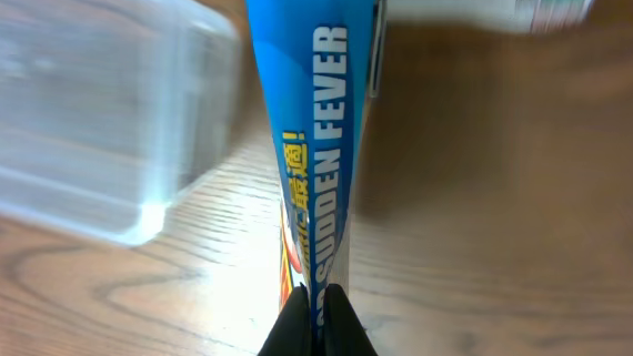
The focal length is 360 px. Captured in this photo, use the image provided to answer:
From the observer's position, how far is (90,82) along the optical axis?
10.58 inches

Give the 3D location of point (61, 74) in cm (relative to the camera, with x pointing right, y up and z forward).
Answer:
(-19.3, 7.8, 27.1)

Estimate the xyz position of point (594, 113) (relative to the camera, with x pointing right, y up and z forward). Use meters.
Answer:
(0.170, 0.039, 0.218)

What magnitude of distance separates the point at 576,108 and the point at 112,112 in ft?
1.045

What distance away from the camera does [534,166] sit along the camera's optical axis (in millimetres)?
232

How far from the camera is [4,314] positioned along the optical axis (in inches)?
13.66

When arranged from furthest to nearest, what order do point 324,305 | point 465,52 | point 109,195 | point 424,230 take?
1. point 109,195
2. point 424,230
3. point 465,52
4. point 324,305

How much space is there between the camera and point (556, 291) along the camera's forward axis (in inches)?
9.81

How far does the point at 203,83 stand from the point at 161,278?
0.168 metres

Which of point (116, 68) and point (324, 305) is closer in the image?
point (324, 305)

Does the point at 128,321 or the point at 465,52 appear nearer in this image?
the point at 465,52

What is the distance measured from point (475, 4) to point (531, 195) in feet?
0.414

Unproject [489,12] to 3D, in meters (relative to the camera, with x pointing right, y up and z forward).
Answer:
(0.103, 0.099, 0.214)

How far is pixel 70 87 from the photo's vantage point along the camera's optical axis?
0.272m

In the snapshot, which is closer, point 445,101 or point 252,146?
point 445,101

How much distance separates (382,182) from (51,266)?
0.994 feet

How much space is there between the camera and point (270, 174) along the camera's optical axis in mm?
263

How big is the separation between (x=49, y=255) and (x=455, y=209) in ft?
1.133

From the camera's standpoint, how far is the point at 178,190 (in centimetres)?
27.9

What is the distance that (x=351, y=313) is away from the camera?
76 millimetres

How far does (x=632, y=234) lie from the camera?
9.13 inches

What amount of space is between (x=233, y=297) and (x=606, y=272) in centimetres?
27.3

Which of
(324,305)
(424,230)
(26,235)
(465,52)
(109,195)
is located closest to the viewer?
(324,305)
